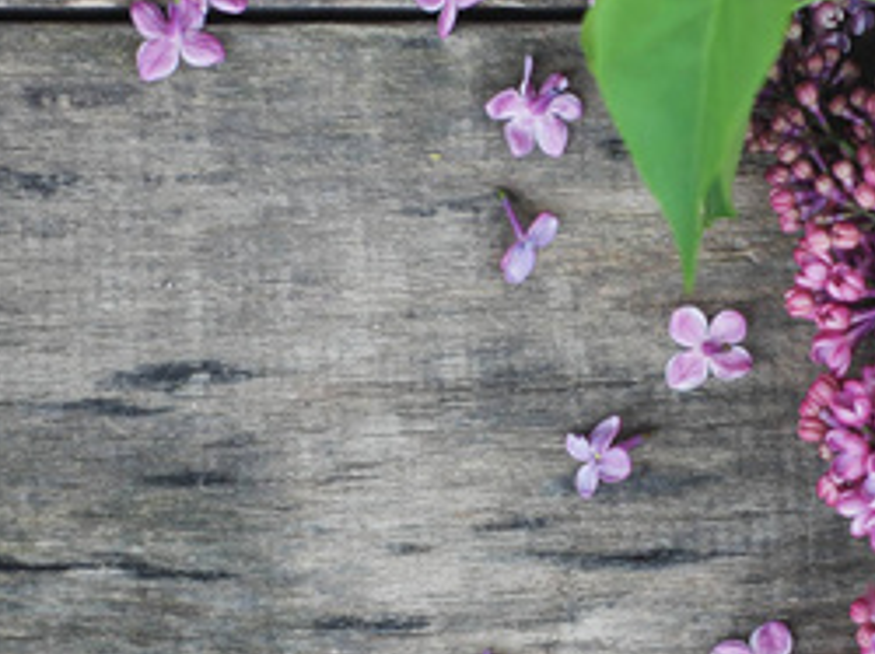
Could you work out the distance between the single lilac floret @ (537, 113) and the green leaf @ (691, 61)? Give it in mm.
Roughly 100 mm
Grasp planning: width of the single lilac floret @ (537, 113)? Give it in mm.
Roughly 19 mm
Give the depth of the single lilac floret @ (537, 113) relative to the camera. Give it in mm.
Roughly 451 mm
